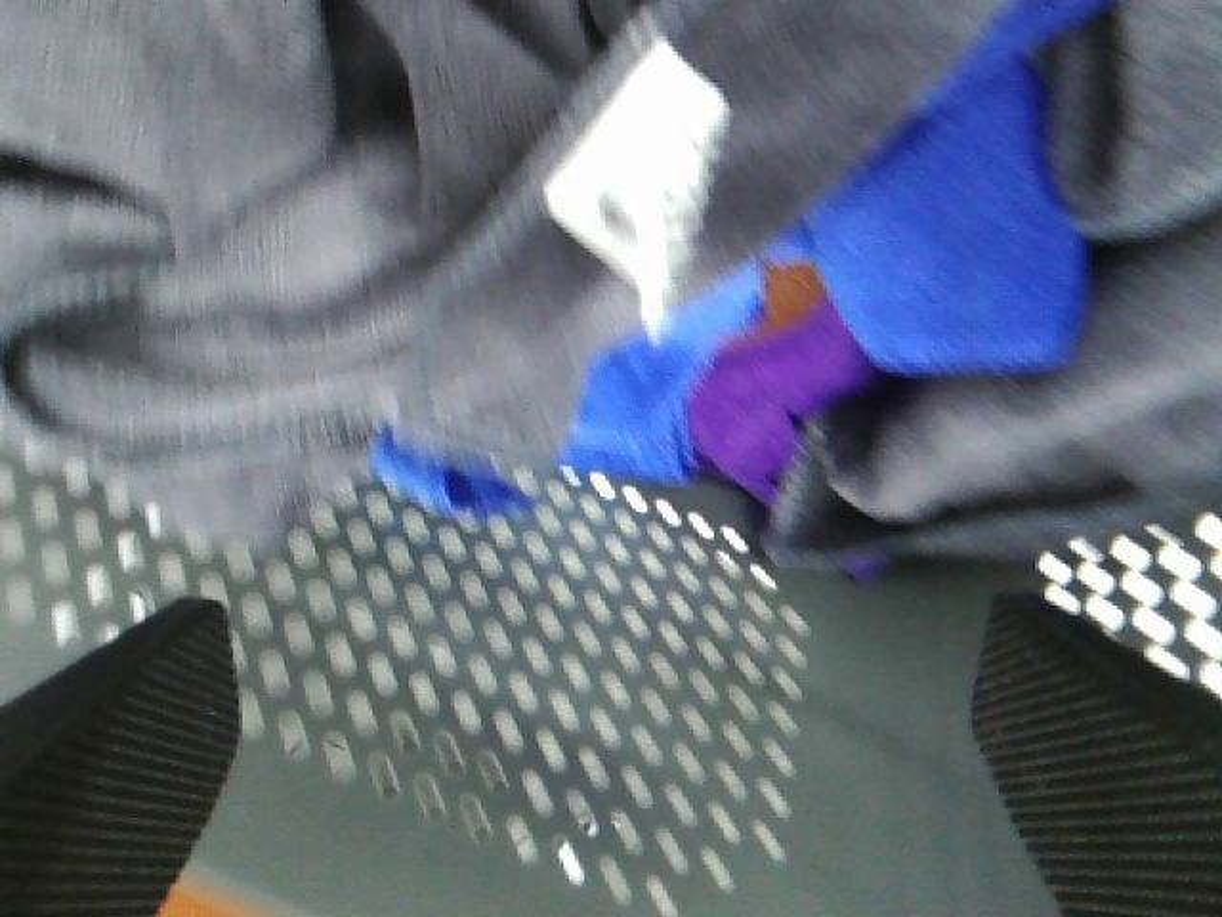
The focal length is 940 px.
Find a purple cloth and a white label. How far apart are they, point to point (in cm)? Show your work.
Purple cloth: pixel (774, 392), depth ≈ 25.2 cm
White label: pixel (640, 161), depth ≈ 11.4 cm
Offset across the image ≈ 4.7 cm
Depth offset = 25.2 − 11.4 = 13.8 cm
Straight-line distance = √(offset across the image² + depth offset²) = √(4.7² + 13.8²) = 14.6 cm
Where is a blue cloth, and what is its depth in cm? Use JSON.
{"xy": [955, 230], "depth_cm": 17.3}
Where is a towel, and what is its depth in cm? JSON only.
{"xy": [289, 251], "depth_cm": 17.1}
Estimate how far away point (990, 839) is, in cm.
22.4
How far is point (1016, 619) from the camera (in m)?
0.112
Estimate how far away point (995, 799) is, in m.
0.229
